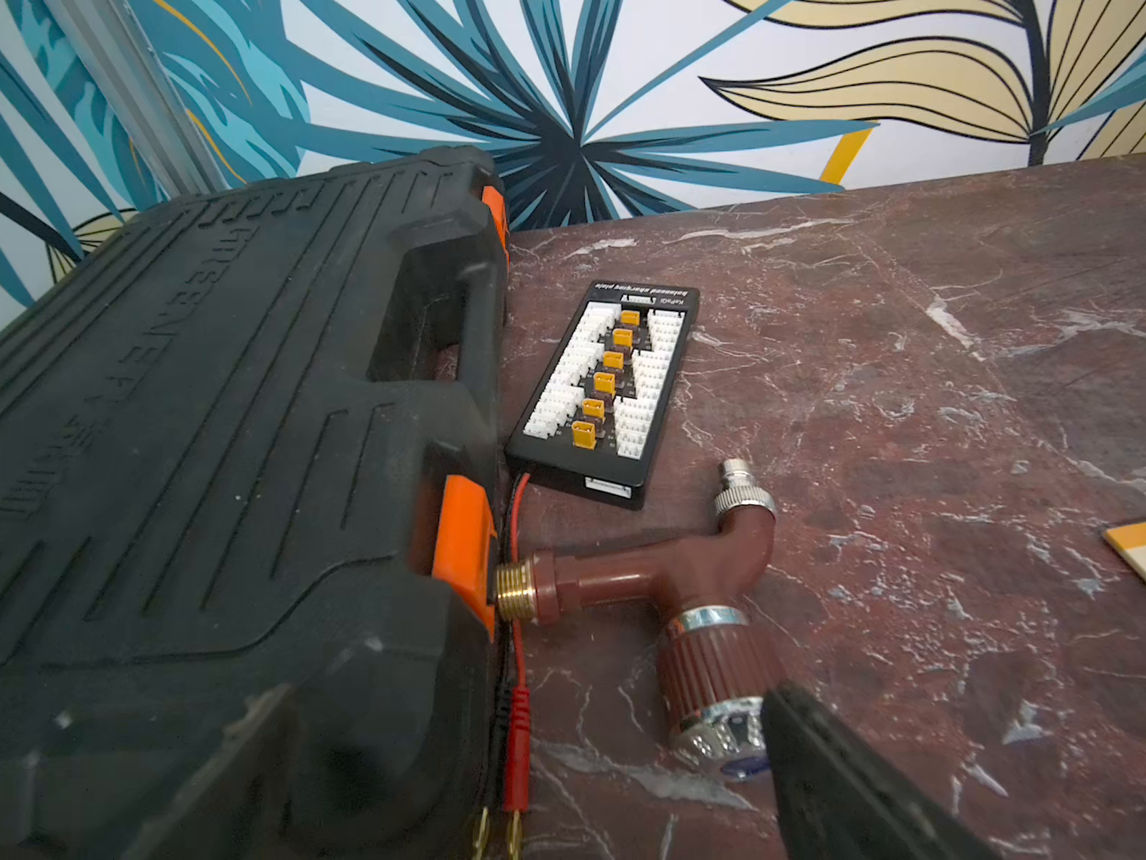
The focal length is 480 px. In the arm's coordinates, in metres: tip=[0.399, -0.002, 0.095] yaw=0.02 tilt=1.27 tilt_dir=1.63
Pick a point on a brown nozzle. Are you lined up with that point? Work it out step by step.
Brown nozzle: pixel (694, 575)
Going straight down, the gripper lands at: (560, 796)
Error right in the image ≈ 0.051 m
Error up in the image ≈ 0.053 m
Image right, in the arm's axes = (cos(yaw), sin(yaw)) = (cos(0.02), sin(0.02)) = (1.000, 0.020)
Image up, in the arm's axes = (-sin(yaw), cos(yaw)) = (-0.020, 1.000)
Move = error right * image right + error up * image up = 0.051 * (1.000, 0.020) + 0.053 * (-0.020, 1.000) = (0.050, 0.054) m
Goal = tip + move = (0.399, -0.002) + (0.050, 0.054) = (0.449, 0.052) m
Distance to move = sqrt(0.050^2 + 0.054^2) = 0.074 m
Lined up (within 0.02 m)? 0.074 >= 0.02, so no
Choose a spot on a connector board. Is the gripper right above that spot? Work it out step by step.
Connector board: pixel (589, 428)
Going straight down, the gripper lands at: (560, 796)
Error right in the image ≈ 0.022 m
Error up in the image ≈ 0.129 m
Image right, in the arm's axes = (cos(yaw), sin(yaw)) = (cos(0.02), sin(0.02)) = (1.000, 0.020)
Image up, in the arm's axes = (-sin(yaw), cos(yaw)) = (-0.020, 1.000)
Move = error right * image right + error up * image up = 0.022 * (1.000, 0.020) + 0.129 * (-0.020, 1.000) = (0.019, 0.129) m
Goal = tip + move = (0.399, -0.002) + (0.019, 0.129) = (0.418, 0.127) m
Distance to move = sqrt(0.019^2 + 0.129^2) = 0.130 m
Lined up (within 0.02 m)? 0.130 >= 0.02, so no
